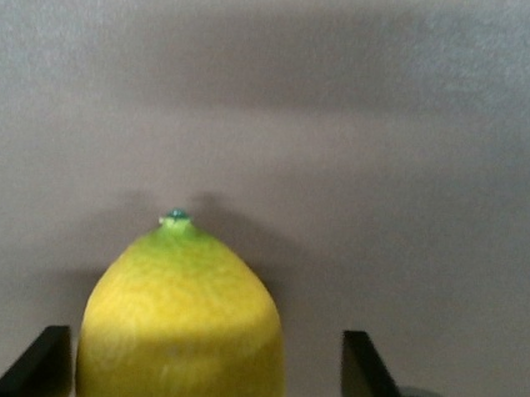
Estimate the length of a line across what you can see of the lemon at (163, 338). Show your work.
Real size ≈ 5.6 cm
Endpoints: (80, 338), (281, 338)
Size in the image = 281 - 80 = 201 px
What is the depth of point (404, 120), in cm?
16.2
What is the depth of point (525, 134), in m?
0.16
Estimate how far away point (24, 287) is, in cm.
17.3
